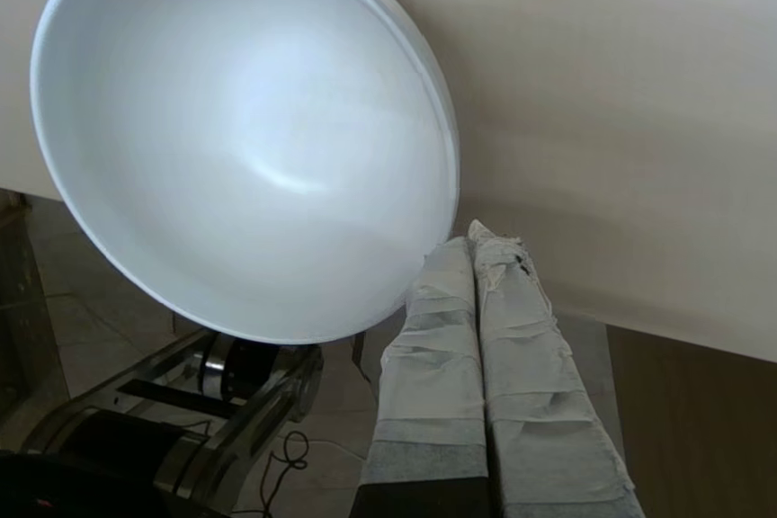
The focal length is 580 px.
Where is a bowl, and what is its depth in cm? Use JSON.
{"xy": [242, 137], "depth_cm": 18.8}
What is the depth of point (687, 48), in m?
0.174
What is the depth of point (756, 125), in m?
0.184
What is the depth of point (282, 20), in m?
0.171
